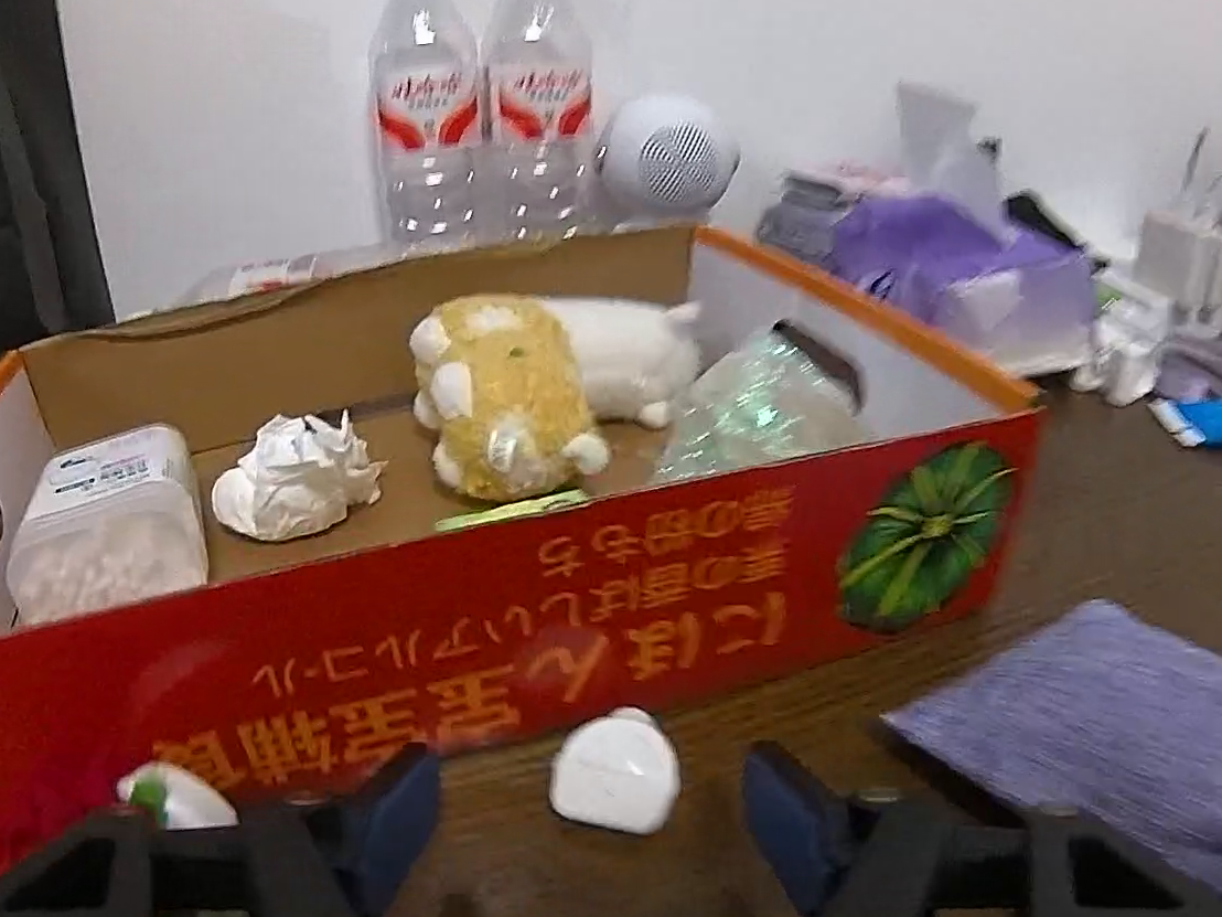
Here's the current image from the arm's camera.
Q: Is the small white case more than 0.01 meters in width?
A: yes
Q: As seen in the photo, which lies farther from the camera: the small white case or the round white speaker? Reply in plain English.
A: From the camera's viewpoint, the farther of the small white case and the round white speaker is the round white speaker.
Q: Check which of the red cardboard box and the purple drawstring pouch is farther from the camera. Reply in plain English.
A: Looking at the red cardboard box and the purple drawstring pouch, the one further back is the red cardboard box.
